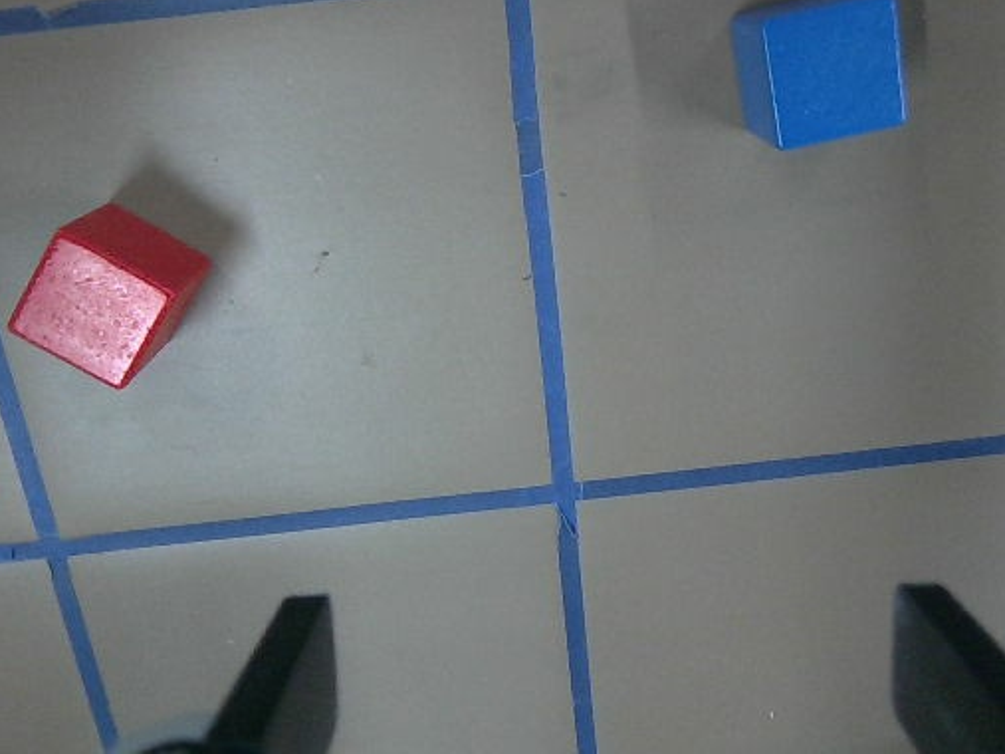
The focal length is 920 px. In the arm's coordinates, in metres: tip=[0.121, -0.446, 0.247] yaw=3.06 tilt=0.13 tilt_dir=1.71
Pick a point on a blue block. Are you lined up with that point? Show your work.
Blue block: at (819, 58)
Where the gripper would land: (549, 273)
Error right in the picture ≈ 0.097 m
Error up in the picture ≈ 0.091 m
Picture right, in the arm's axes = (cos(yaw), sin(yaw)) = (cos(3.06), sin(3.06)) = (-0.997, 0.082)
Picture up, in the arm's axes = (-sin(yaw), cos(yaw)) = (-0.082, -0.997)
Move = error right × picture right + error up × picture up = 0.097 × (-0.997, 0.082) + 0.091 × (-0.082, -0.997) = (-0.104, -0.083) m
Target = tip + move = (0.121, -0.446) + (-0.104, -0.083) = (0.017, -0.529) m
Distance to move = √((-0.104)² + (-0.083)²) = 0.133 m
Lined up (within 0.02 m)? 0.133 ≥ 0.02, so no
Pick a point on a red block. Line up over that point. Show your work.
Red block: at (113, 282)
Where the gripper would land: (549, 273)
Error right in the picture ≈ -0.170 m
Error up in the picture ≈ 0.013 m
Picture right, in the arm's axes = (cos(yaw), sin(yaw)) = (cos(3.06), sin(3.06)) = (-0.997, 0.082)
Picture up, in the arm's axes = (-sin(yaw), cos(yaw)) = (-0.082, -0.997)
Move = error right × picture right + error up × picture up = -0.170 × (-0.997, 0.082) + 0.013 × (-0.082, -0.997) = (0.168, -0.027) m
Target = tip + move = (0.121, -0.446) + (0.168, -0.027) = (0.289, -0.473) m
Distance to move = √(0.168² + (-0.027)²) = 0.170 m
Lined up before moving (within 0.02 m)? 0.170 ≥ 0.02, so no
